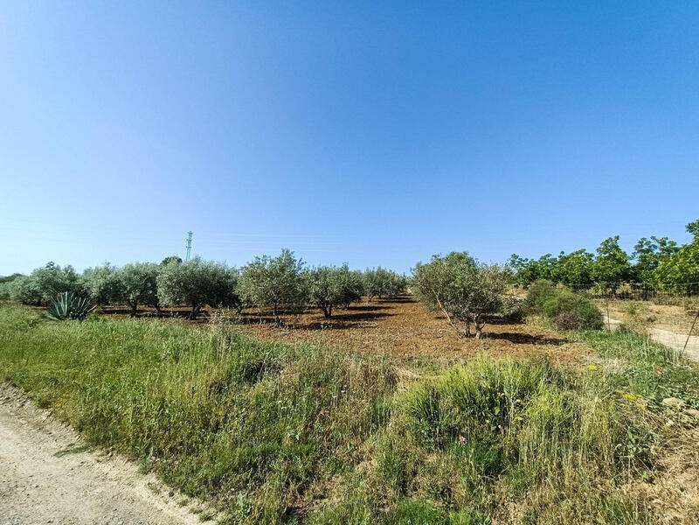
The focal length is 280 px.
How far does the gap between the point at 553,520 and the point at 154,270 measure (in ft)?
105

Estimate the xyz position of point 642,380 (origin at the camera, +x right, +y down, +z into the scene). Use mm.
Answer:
(5663, 2270, 5352)

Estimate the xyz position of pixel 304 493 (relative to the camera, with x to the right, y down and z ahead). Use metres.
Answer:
(-0.56, 2.88, 3.46)

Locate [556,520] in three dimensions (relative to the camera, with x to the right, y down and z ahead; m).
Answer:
(2.13, 2.65, 2.85)

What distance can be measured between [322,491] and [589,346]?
540 inches

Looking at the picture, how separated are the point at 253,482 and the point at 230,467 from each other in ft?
1.33

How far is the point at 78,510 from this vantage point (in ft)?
10.3

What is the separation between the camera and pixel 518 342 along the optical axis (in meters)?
13.4

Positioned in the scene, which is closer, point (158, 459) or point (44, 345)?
point (158, 459)

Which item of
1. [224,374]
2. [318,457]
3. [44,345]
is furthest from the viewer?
[44,345]

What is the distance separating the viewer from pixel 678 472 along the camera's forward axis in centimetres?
312

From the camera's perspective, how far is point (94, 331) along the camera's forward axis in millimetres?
9281

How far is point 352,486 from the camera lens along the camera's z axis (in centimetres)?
342

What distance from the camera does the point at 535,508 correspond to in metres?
3.03

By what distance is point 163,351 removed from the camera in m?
6.78

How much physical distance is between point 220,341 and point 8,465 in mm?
3652

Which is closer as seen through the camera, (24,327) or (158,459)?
(158,459)

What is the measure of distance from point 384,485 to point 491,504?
1.22m

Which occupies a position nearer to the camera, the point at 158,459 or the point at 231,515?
the point at 231,515

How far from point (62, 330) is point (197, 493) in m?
10.3

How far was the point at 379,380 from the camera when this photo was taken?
18.0 ft

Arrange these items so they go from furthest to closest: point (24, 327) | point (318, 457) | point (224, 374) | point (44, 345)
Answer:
point (24, 327)
point (44, 345)
point (224, 374)
point (318, 457)

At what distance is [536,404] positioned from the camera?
4.07m
